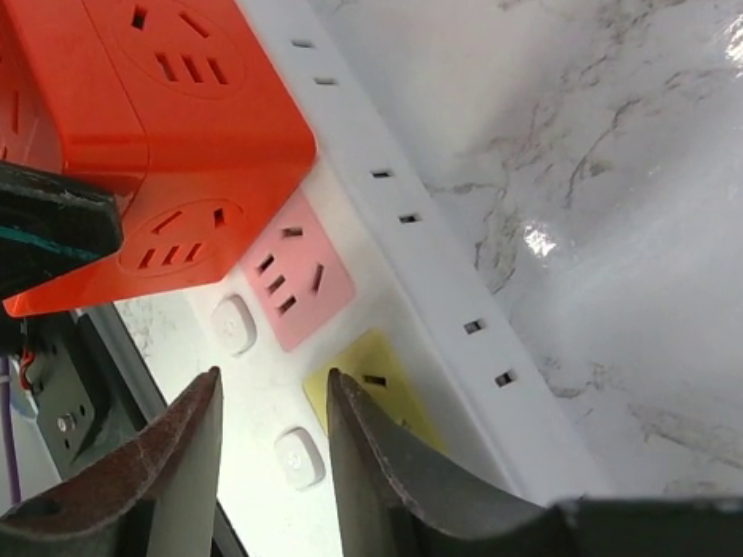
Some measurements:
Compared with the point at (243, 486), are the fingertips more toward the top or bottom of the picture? top
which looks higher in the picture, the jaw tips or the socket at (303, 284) the socket at (303, 284)
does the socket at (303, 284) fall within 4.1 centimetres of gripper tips yes
